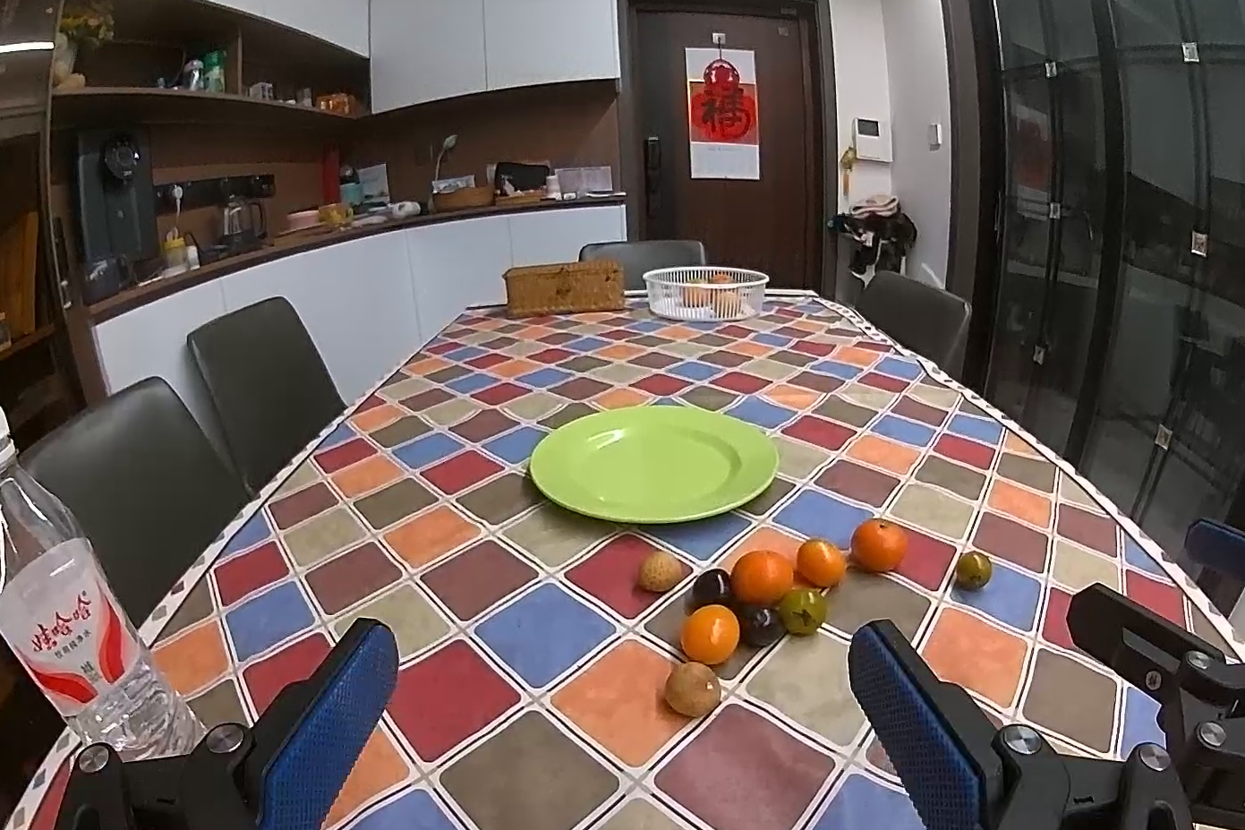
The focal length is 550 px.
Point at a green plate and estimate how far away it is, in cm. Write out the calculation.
Position in the image: (652, 462)
Endpoints: (530, 464), (777, 464)
Apparent span = 777 - 530 = 247 px
Physical span ≈ 21.8 cm
Depth = focal length * physical span / apparent span = 550 * 21.8 / 247 = 48.5 cm
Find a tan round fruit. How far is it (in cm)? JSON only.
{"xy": [691, 688], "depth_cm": 25.8}
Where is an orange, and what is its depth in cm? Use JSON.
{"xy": [711, 632], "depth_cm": 29.1}
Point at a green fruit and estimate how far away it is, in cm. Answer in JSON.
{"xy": [805, 608], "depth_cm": 30.3}
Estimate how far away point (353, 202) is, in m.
2.096
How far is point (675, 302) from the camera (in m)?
1.024
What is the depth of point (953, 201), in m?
1.618
